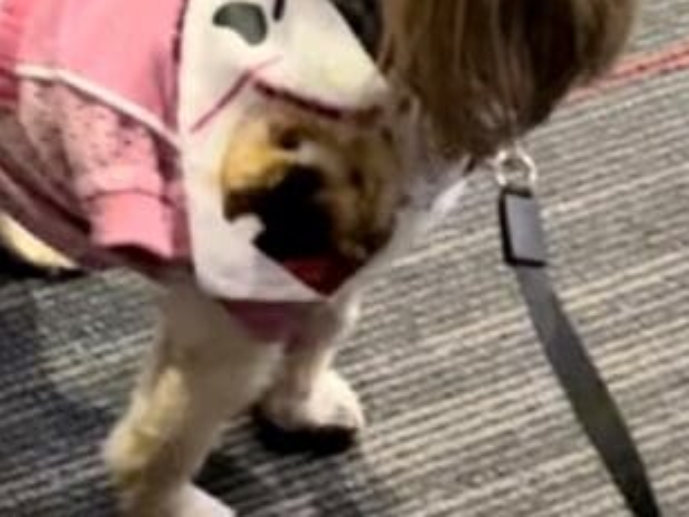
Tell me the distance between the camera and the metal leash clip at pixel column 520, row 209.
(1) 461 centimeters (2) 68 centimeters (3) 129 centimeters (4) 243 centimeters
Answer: 3
